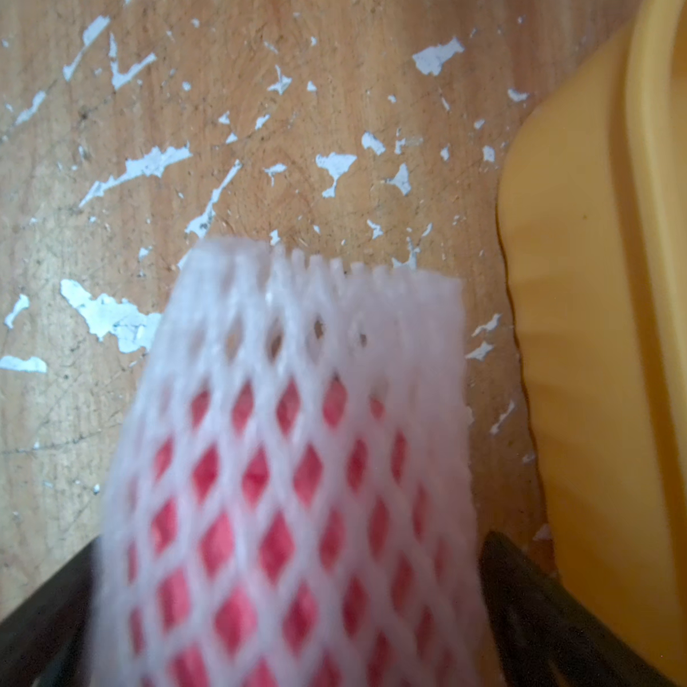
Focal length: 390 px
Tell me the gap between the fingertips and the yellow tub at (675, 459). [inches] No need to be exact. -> 3 inches
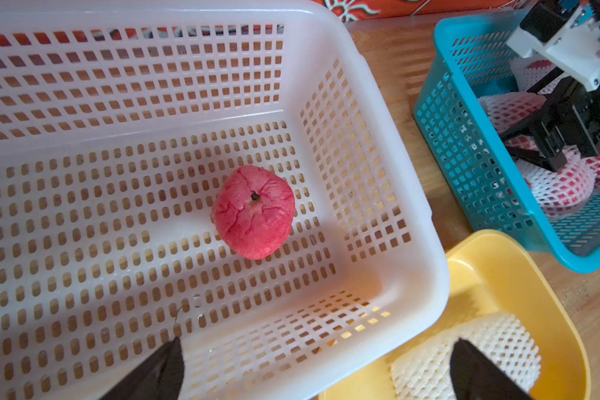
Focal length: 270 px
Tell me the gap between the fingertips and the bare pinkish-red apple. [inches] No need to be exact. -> 5 inches
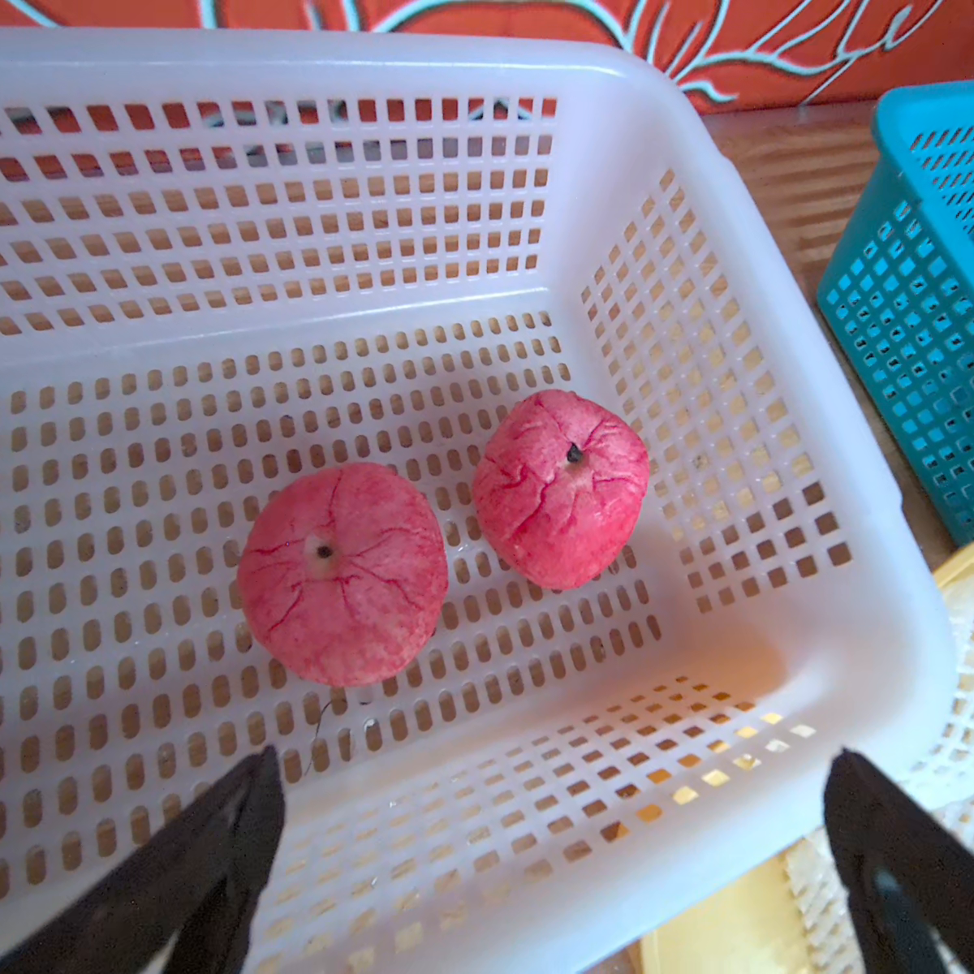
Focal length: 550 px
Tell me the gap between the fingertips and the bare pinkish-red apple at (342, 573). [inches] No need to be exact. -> 4 inches
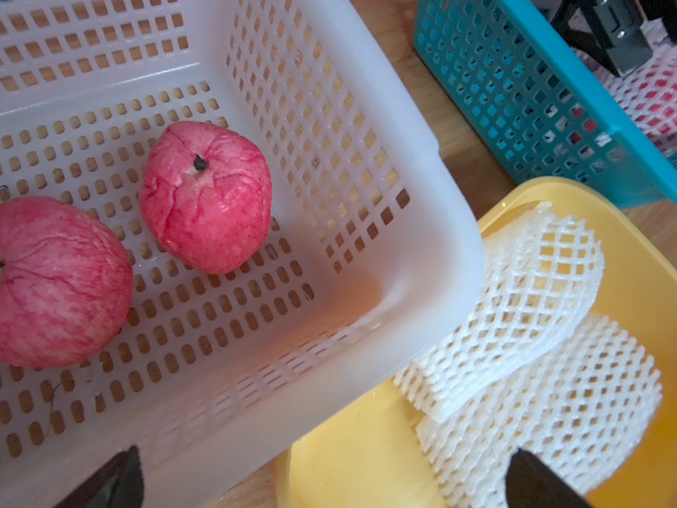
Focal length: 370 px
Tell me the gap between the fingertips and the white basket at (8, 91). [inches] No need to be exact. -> 11 inches
